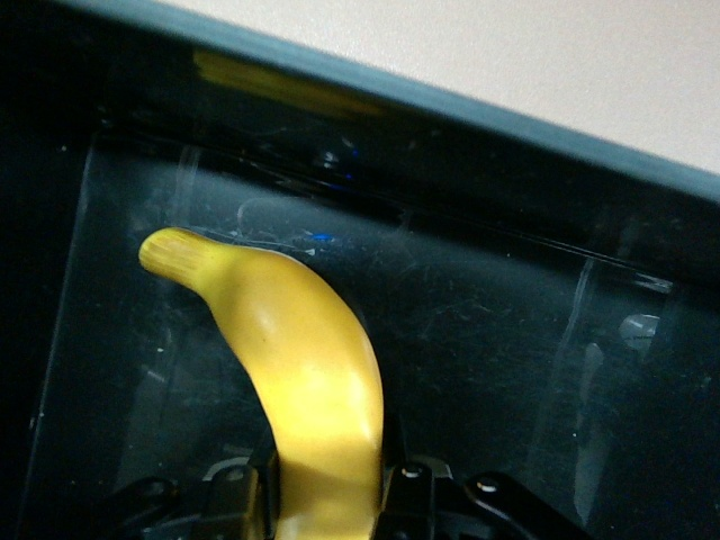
depth at the point at [149, 154] (cm): 15.2
farther from lens, the box wall at [450, 123] or the box floor at [506, 338]: box floor
farther of the point at [126, 351] and the yellow banana at [304, 361]: point at [126, 351]
true distance the yellow banana at [304, 361] to the box wall at [450, 123] (cm): 8.0
the point at [444, 124] distance to camera (cm): 7.1
the point at [440, 415] to the box floor at [506, 338] straight line (cm): 4.1
camera-to-point at [660, 226] distance (cm): 9.8
